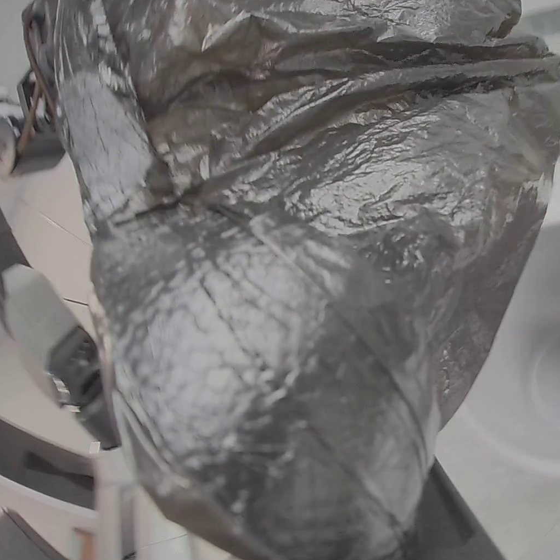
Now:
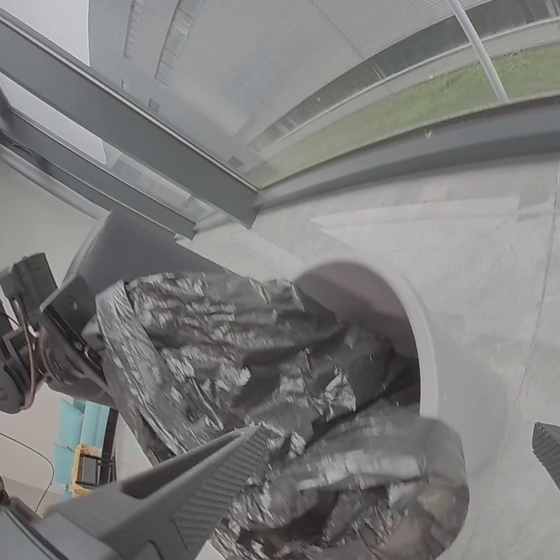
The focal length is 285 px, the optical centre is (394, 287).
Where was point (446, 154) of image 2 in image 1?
out of view
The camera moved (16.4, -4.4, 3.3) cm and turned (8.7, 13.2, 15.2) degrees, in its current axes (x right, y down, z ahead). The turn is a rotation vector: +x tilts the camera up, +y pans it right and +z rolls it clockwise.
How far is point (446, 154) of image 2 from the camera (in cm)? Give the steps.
In image 1: out of view, so can't triangulate
Depth ≈ 51.7 cm
